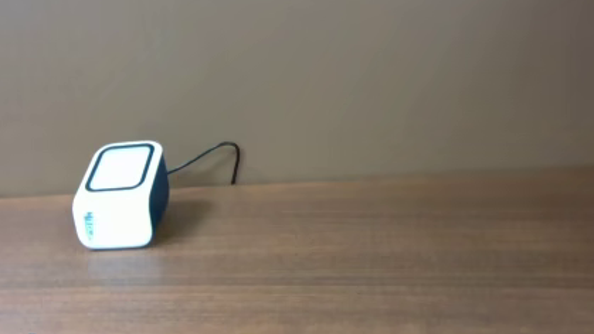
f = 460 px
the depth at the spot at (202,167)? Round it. 64 cm.
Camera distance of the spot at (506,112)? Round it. 59 cm.
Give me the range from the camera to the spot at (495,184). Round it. 57 cm.
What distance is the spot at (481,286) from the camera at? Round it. 40 cm.
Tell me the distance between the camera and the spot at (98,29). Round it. 57 cm.
